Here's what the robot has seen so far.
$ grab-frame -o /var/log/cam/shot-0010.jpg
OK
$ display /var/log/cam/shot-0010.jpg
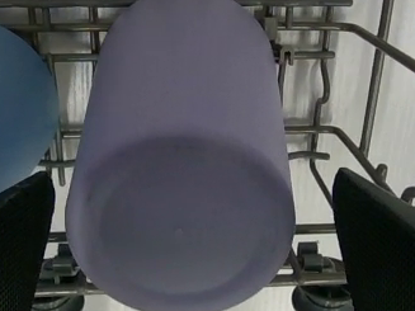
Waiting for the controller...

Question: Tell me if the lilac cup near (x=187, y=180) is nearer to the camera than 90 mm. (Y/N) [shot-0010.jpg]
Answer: N

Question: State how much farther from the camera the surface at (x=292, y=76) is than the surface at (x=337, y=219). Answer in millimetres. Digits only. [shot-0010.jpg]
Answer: 117

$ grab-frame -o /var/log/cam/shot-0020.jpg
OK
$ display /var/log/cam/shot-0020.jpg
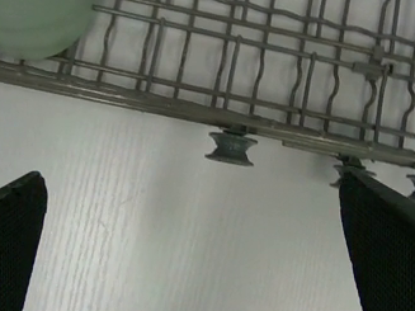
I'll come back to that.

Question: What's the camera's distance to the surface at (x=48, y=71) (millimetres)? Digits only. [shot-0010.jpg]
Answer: 237

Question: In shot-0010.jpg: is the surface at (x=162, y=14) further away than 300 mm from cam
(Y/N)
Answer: N

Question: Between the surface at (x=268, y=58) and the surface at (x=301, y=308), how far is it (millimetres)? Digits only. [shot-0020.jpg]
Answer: 185

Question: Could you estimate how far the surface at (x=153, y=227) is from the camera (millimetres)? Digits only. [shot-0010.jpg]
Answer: 128

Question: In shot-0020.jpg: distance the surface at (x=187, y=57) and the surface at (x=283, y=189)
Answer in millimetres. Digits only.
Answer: 122

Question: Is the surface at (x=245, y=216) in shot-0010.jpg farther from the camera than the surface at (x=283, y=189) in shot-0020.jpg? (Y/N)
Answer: N

